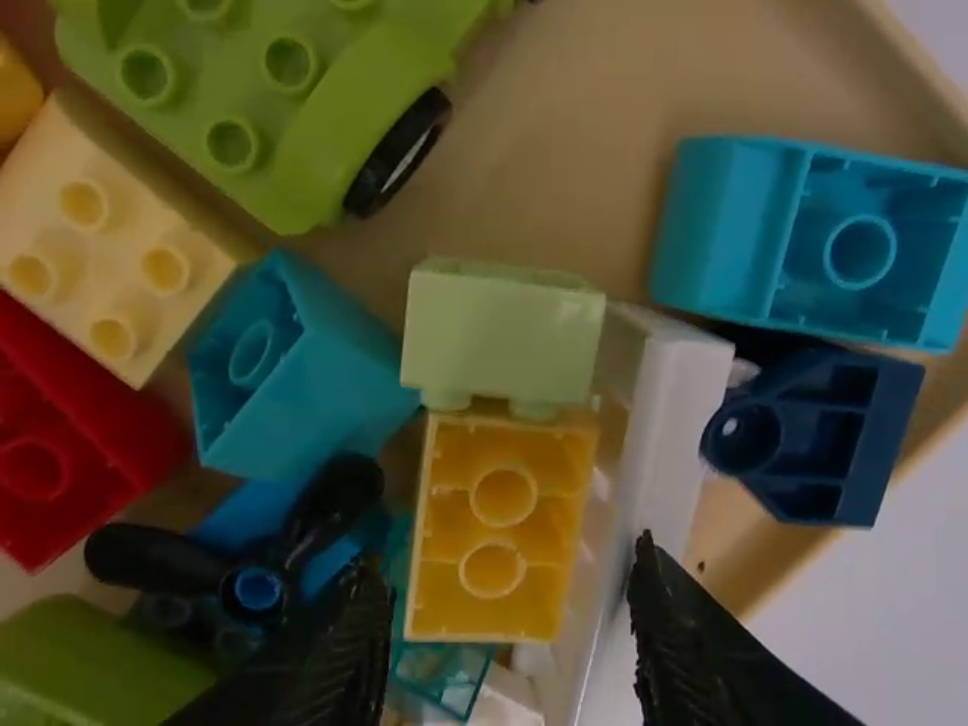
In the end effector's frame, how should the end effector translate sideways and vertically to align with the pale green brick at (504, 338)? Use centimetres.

0.1 right, 3.6 up

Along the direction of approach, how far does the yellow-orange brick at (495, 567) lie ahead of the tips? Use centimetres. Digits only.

1.1

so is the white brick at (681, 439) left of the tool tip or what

No.

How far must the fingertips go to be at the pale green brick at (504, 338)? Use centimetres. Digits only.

3.9

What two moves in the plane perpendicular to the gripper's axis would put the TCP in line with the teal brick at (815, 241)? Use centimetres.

6.0 right, 4.6 up

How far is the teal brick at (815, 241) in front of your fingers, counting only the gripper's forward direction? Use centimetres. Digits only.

4.0

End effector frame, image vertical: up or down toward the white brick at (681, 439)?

up

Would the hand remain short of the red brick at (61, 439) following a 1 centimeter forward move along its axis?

Yes.

